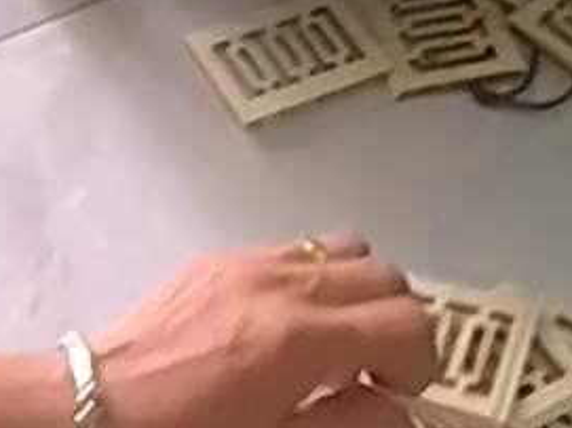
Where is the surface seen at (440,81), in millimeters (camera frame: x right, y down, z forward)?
(74, -63, 593)

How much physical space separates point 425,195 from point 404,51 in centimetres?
8.0

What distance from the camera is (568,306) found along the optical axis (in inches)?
20.29

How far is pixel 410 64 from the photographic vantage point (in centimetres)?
59.6

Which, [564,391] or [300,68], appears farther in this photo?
[300,68]

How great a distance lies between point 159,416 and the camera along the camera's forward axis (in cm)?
35.4

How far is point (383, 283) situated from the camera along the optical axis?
0.388m

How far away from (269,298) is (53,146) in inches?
9.43

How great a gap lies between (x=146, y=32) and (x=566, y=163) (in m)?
0.211

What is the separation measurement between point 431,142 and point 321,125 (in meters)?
0.052

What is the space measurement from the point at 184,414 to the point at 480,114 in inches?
11.06

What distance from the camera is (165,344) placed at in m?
0.368

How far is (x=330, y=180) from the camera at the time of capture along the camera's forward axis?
0.562 metres

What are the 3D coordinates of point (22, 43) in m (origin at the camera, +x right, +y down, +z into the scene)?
(-0.125, -0.081, 0.607)

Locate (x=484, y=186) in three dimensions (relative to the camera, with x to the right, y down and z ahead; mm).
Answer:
(91, -12, 563)

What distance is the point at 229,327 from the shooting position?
36.4 centimetres

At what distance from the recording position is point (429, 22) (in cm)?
61.1

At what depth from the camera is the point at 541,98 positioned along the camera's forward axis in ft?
1.936

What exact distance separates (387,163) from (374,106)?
3.3cm
